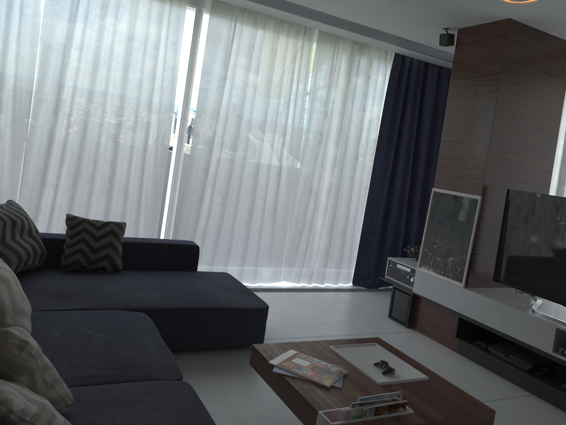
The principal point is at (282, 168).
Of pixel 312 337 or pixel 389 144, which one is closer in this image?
pixel 312 337

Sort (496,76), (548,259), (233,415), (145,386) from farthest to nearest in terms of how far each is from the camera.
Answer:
(496,76), (548,259), (233,415), (145,386)

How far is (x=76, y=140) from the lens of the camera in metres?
3.97

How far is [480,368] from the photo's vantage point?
3.47 metres

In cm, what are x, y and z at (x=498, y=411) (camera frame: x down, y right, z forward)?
(141, 126, 285)

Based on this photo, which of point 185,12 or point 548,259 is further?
point 185,12

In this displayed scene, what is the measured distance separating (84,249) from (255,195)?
5.76 ft

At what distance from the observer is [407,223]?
5592 millimetres

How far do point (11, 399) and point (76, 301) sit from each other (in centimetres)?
166

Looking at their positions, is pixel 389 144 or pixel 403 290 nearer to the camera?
pixel 403 290

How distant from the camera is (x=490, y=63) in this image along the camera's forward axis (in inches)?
148

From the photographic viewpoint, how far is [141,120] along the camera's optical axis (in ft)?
13.8

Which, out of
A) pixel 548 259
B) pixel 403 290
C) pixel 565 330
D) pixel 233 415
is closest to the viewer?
pixel 233 415

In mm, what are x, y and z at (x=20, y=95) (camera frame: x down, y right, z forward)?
(-564, -2021, 3754)

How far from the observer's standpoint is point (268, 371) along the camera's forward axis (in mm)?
2252

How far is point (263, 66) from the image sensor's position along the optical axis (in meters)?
4.64

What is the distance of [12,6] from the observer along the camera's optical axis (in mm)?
3632

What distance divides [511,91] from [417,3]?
0.98 meters

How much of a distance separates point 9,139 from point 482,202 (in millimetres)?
3642

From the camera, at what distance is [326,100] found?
4883 millimetres

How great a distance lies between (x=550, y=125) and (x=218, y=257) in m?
3.09

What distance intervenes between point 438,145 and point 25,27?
168 inches

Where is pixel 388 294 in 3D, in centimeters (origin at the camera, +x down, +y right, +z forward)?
(133, 112, 516)
